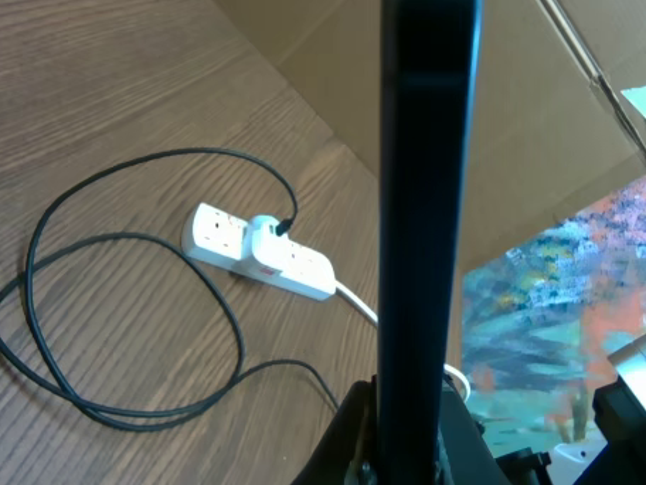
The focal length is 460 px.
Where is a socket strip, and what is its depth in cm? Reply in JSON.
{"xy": [223, 241], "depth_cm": 50.3}
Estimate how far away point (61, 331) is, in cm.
35.8
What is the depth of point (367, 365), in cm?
63.0
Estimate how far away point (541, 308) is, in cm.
112.4
